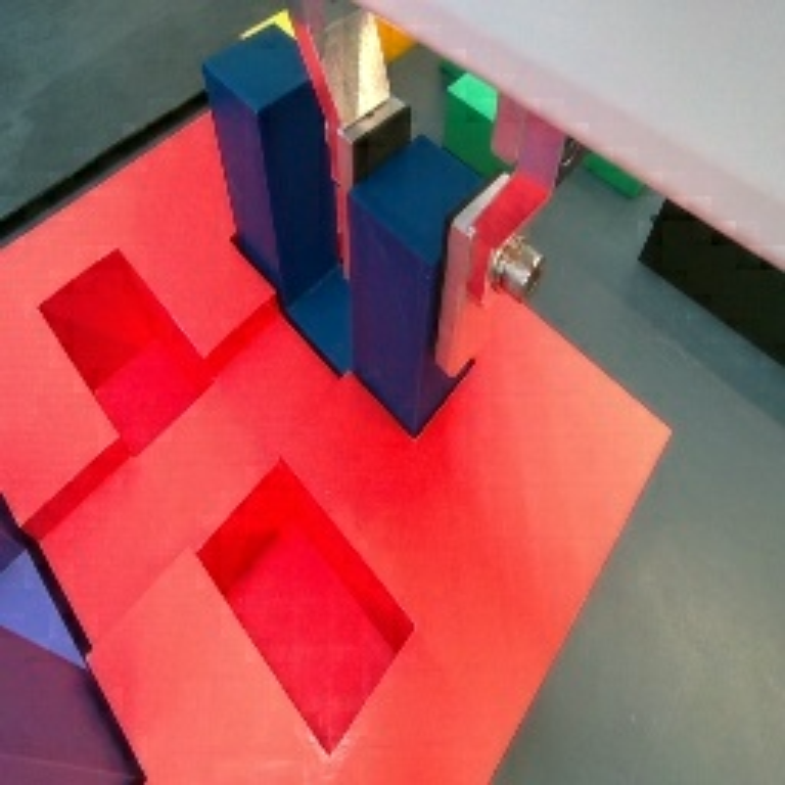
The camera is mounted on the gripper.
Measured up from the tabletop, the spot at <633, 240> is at 0.0 cm.
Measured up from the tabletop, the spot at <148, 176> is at 5.3 cm.
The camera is 19.3 cm above the tabletop.
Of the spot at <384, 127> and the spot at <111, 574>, the spot at <384, 127> is higher.
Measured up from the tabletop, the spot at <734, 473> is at 0.0 cm.
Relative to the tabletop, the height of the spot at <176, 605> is 5.2 cm.
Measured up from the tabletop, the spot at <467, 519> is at 5.2 cm.
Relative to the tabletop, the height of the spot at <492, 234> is 11.7 cm.
